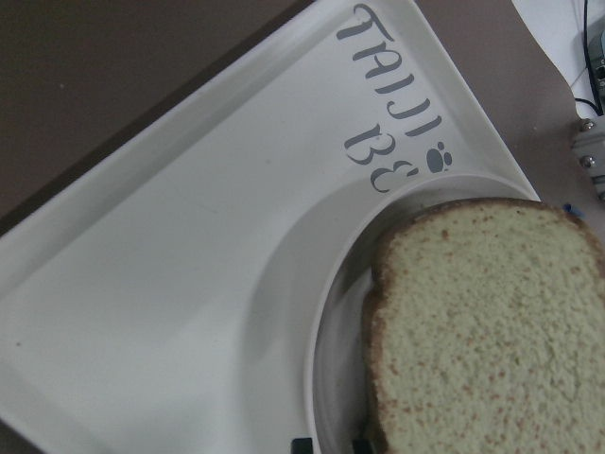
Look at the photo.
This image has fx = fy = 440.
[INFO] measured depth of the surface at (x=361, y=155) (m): 0.230
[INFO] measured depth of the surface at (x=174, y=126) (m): 0.186
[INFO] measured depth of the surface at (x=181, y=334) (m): 0.182
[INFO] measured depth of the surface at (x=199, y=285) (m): 0.187
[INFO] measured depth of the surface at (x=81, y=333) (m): 0.165
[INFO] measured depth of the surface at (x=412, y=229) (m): 0.184
